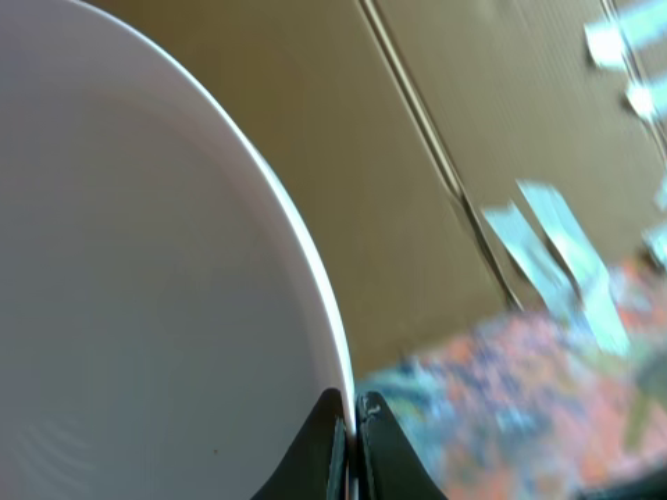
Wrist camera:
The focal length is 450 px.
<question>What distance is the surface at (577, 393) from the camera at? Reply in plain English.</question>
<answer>The depth is 73.0 centimetres.</answer>
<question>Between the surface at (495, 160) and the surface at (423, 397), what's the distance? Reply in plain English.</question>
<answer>About 40.7 centimetres, straight-line.</answer>
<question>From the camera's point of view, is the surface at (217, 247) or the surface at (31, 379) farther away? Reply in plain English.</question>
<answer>The surface at (31, 379) is more distant.</answer>
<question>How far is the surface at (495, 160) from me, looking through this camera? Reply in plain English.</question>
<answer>The depth is 67.3 centimetres.</answer>
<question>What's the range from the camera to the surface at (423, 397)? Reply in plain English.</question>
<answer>It's 75.8 centimetres away.</answer>
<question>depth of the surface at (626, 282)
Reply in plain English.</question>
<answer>The surface at (626, 282) sits about 69.1 centimetres away.</answer>
